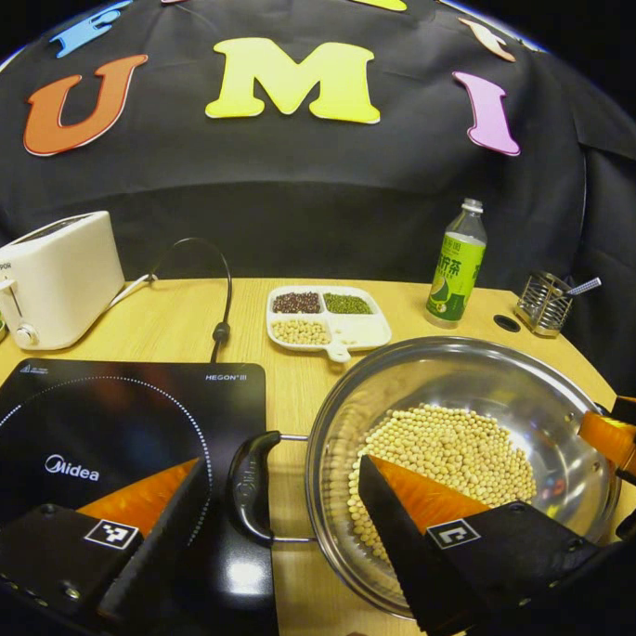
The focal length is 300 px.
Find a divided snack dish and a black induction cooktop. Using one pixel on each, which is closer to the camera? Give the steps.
Divided snack dish: at (356, 330), depth ≈ 32.5 cm
Black induction cooktop: at (89, 423), depth ≈ 16.9 cm
Comparison: 16.9 < 32.5
Closer: black induction cooktop
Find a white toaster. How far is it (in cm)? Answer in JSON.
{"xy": [56, 275], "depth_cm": 25.3}
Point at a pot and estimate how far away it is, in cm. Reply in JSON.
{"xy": [456, 372], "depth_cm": 23.0}
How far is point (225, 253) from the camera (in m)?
0.55
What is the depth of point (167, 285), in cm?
46.0
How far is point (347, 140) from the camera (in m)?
0.44
